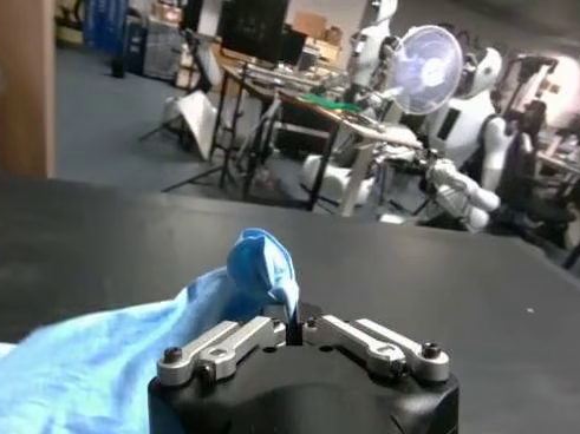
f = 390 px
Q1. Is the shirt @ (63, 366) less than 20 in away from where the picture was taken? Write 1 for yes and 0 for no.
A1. 1

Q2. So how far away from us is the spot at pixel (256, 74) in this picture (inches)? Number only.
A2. 111

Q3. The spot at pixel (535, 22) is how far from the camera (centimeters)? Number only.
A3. 577

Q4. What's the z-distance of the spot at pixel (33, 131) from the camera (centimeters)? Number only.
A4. 90

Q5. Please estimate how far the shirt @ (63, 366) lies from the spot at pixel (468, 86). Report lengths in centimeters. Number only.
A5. 210

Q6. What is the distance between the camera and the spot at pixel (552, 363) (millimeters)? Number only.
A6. 485

